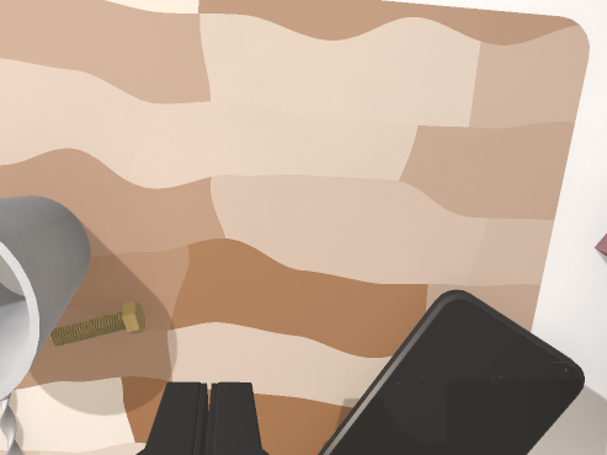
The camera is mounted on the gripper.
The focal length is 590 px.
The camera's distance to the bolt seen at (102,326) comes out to 24 centimeters.
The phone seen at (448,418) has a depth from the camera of 26 centimeters.
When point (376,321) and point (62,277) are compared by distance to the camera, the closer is point (62,277).
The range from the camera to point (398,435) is 26 centimeters.
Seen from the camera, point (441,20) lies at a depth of 23 centimeters.
